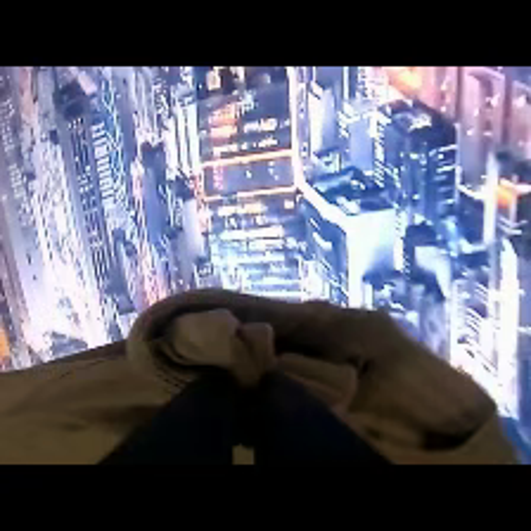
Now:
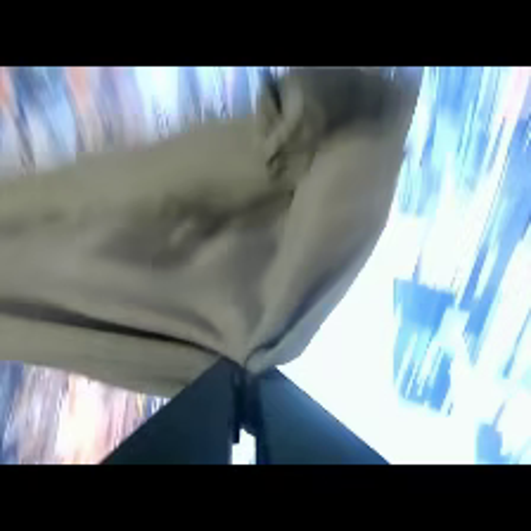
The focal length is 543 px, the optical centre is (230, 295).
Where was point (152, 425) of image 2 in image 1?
on the gripper
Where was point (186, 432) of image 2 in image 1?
on the gripper
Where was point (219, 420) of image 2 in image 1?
on the gripper
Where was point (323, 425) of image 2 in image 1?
on the gripper
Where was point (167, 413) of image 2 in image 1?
on the gripper
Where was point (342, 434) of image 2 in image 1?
on the gripper
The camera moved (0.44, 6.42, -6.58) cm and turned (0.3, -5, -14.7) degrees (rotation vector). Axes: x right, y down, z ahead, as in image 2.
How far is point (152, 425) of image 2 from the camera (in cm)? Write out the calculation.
In image 1: it moves with the camera, so can't triangulate
Depth by eye ~ 11.1 cm
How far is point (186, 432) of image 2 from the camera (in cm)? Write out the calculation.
In image 1: it moves with the camera, so can't triangulate
Depth by eye ~ 10.9 cm
